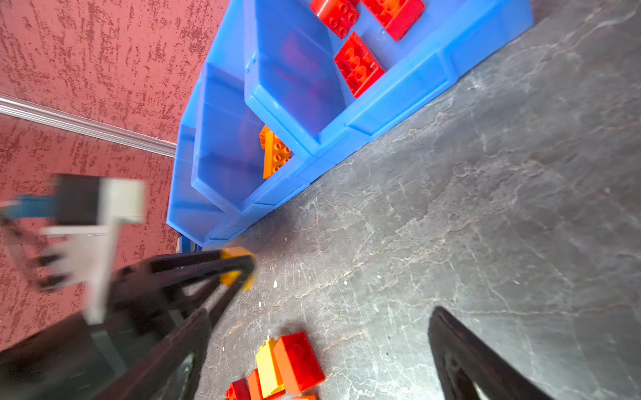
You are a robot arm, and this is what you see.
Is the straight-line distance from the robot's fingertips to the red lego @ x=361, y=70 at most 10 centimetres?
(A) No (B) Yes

A

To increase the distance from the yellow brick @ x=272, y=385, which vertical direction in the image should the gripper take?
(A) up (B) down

A

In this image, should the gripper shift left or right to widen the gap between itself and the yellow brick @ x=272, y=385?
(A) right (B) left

A

